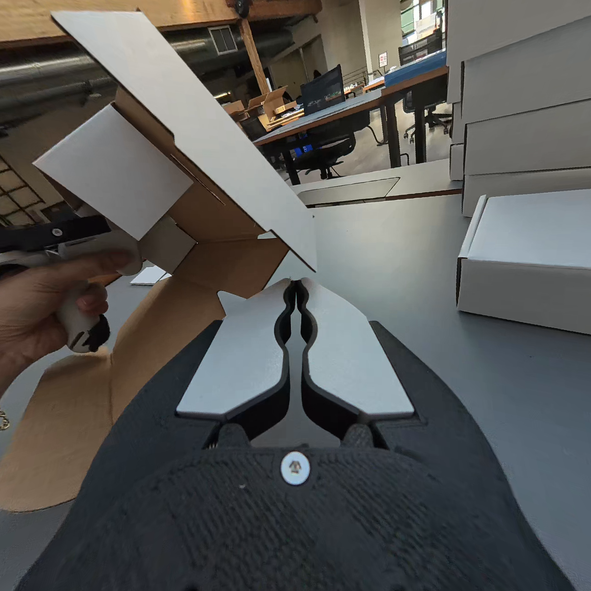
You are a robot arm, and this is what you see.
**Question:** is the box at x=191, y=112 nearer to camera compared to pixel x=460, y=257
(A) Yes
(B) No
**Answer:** A

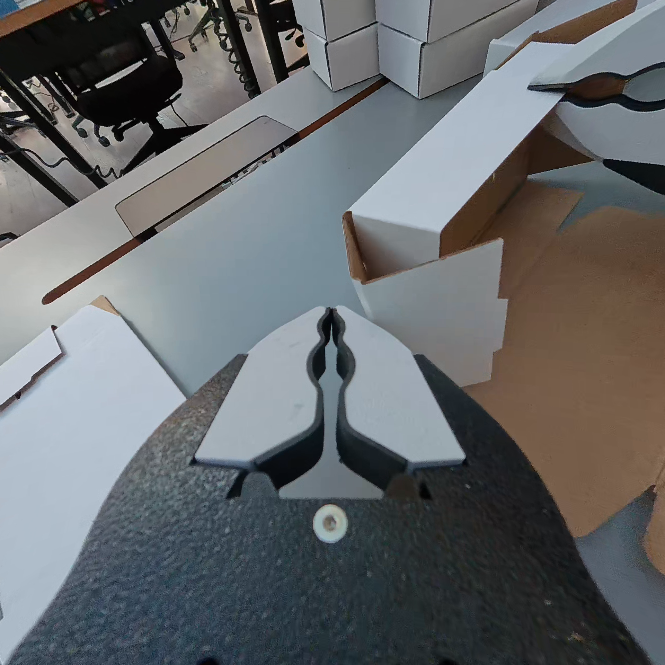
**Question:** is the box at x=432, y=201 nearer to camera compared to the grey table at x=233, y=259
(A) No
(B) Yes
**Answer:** B

